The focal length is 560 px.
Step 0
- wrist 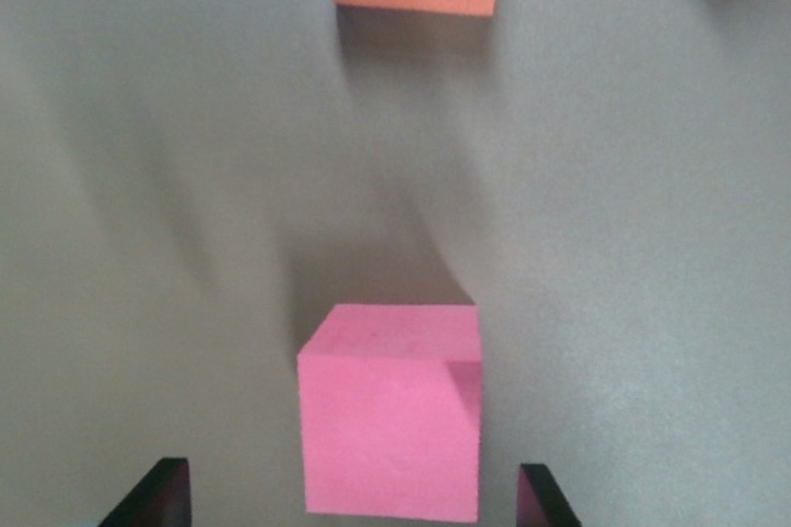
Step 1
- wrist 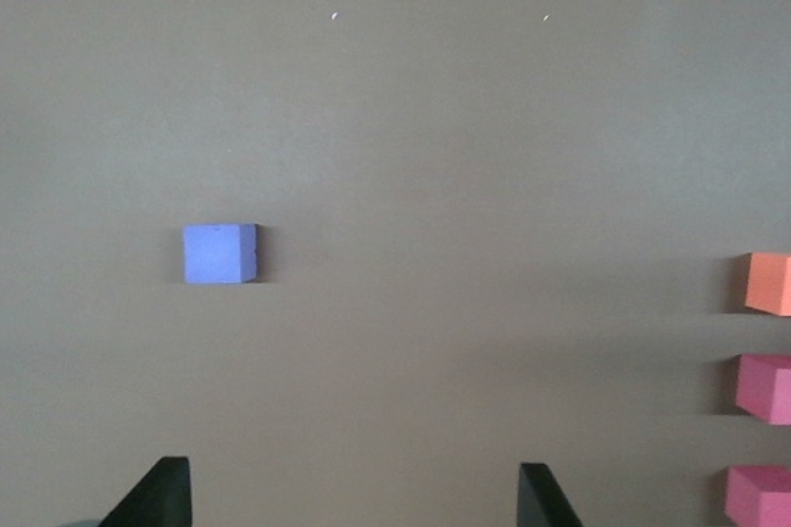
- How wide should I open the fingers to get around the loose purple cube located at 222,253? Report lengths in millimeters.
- 75 millimeters
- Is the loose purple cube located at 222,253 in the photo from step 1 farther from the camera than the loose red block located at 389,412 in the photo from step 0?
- yes
